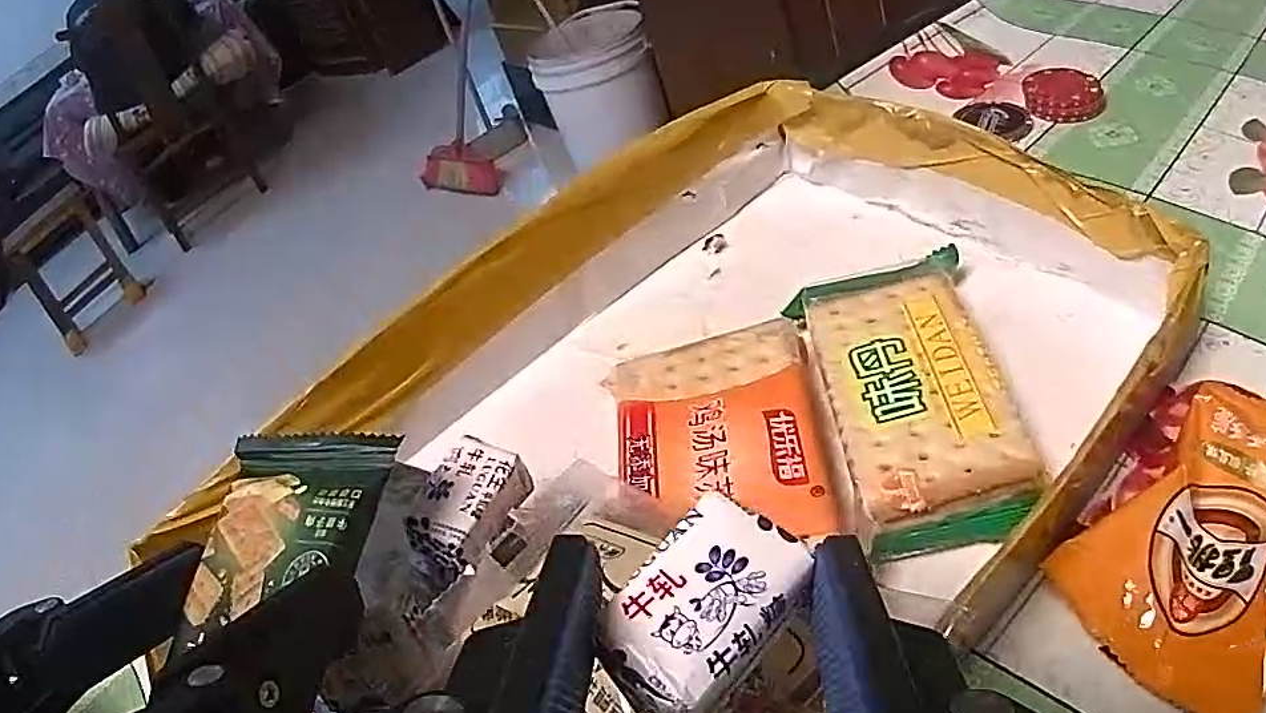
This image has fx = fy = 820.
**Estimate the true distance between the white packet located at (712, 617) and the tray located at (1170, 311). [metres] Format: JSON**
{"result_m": 0.147}

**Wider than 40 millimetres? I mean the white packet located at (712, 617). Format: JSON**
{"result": false}

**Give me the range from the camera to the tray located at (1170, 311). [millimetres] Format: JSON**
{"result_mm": 184}

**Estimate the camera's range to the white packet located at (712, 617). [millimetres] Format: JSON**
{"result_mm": 111}

